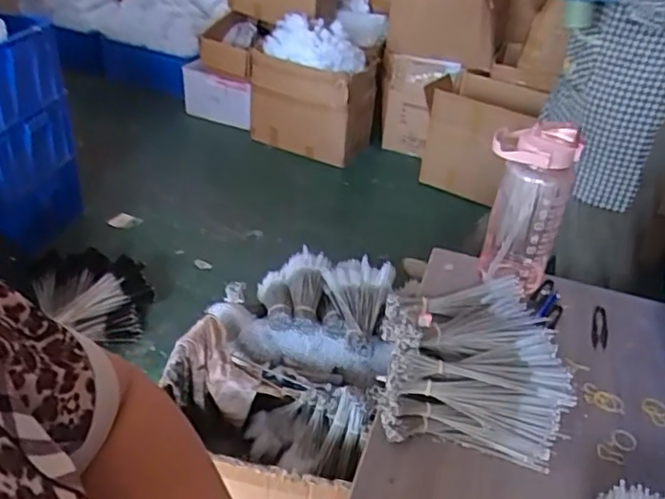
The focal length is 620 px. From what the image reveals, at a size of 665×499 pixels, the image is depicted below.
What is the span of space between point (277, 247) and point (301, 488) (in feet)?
4.234

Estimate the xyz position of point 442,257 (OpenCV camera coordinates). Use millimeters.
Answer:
(202, 15, 1132)

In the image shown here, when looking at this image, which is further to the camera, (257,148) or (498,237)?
(257,148)

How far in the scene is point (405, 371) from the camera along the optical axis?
2.565ft

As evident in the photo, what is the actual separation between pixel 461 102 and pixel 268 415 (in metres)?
1.785

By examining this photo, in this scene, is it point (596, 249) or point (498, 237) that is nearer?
point (498, 237)

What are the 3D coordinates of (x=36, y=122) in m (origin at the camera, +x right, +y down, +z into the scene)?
(-0.983, -0.421, 2.054)

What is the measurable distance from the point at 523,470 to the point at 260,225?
1.727 meters

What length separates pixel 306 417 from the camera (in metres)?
1.227

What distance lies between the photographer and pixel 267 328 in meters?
1.319

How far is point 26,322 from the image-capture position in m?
0.283

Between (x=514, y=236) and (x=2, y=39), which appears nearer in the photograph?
(x=514, y=236)

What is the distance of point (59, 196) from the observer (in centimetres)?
212.8

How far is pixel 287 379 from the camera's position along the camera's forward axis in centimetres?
124.5

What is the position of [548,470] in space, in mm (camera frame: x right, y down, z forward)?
(265, 271, 758)

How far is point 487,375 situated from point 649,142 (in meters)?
1.135

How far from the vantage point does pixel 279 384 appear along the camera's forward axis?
3.982ft

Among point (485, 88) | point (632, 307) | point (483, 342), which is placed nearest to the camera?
point (483, 342)

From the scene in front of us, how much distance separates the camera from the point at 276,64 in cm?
266.2

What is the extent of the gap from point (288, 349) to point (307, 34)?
5.446 ft

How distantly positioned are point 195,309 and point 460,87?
160.8cm

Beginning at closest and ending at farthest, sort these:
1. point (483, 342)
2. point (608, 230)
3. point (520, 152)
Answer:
point (483, 342)
point (520, 152)
point (608, 230)

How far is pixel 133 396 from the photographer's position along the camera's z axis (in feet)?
1.158
